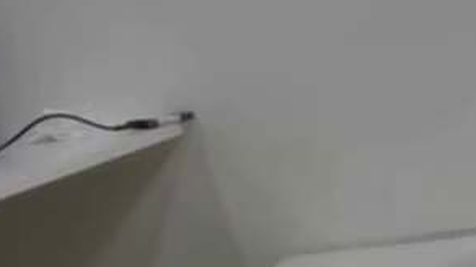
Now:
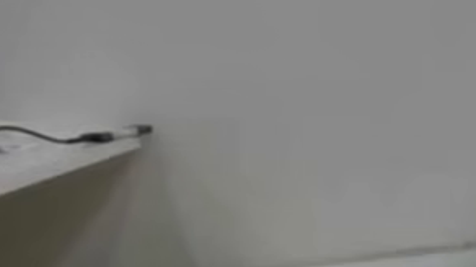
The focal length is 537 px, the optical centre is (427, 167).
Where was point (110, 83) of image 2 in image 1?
[152, 71]
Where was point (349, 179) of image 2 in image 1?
[387, 163]
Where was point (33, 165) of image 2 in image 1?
[82, 152]
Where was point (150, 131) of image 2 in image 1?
[192, 117]
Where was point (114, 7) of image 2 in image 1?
out of view
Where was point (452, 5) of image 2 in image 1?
out of view
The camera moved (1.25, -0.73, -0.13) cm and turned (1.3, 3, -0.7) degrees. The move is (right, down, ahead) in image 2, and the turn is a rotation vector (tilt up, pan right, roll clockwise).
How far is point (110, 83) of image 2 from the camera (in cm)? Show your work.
Same point in image 1: (152, 71)
Lens distortion: small
With the camera's turn undone = (152, 71) rotated by (-1.3, -3, 0.7) degrees = (118, 77)
Disparity in x = 118 − 110 = 8 px, too small to triangulate
Depth by eye ≈ 69.2 cm
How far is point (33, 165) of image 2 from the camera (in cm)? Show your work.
Same point in image 1: (82, 152)
Lens distortion: too large to triangulate
Depth by eye ≈ 53.8 cm
